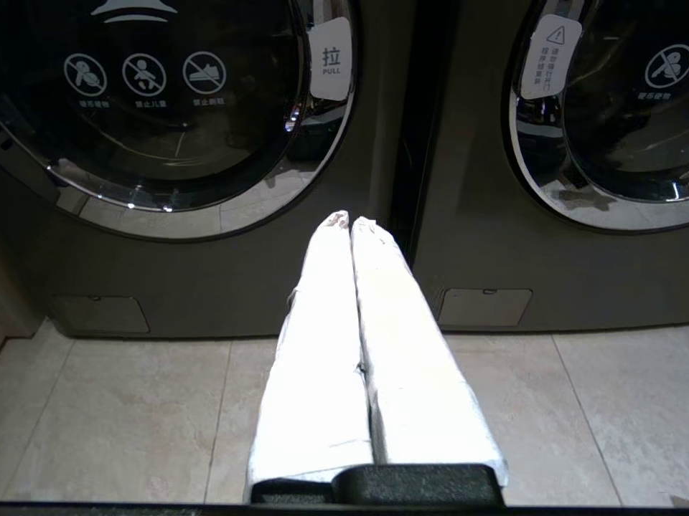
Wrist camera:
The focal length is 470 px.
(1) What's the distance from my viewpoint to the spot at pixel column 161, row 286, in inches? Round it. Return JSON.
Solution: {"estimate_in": 32}
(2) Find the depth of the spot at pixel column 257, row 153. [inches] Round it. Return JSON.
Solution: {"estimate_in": 26}
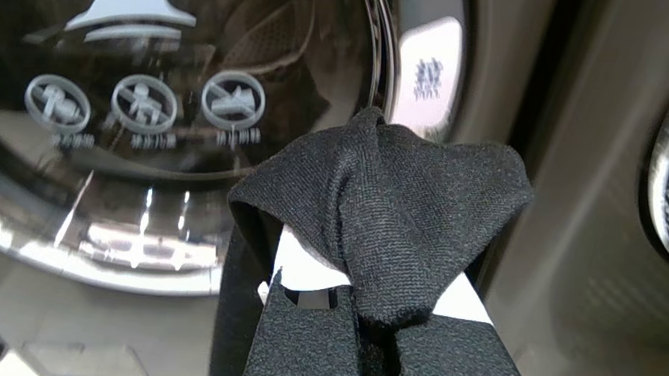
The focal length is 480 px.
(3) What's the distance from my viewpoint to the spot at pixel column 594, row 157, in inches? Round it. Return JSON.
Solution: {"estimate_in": 18}
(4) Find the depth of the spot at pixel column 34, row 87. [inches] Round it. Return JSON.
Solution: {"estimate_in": 15}
